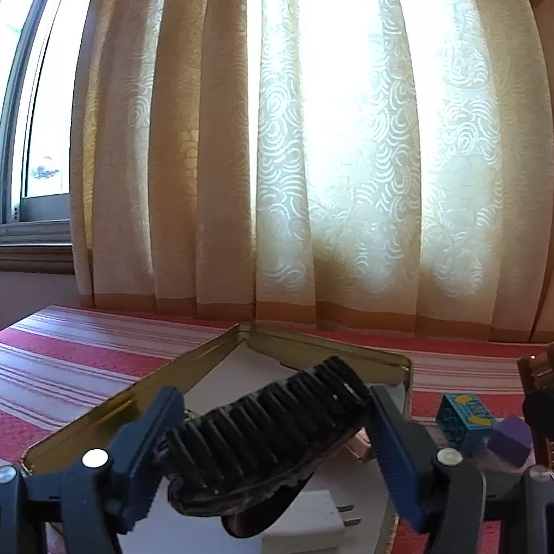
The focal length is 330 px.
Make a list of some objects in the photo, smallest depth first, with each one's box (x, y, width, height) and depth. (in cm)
- purple block: [487, 416, 45, 51], 18.9 cm
- teal box: [436, 394, 61, 61], 24.0 cm

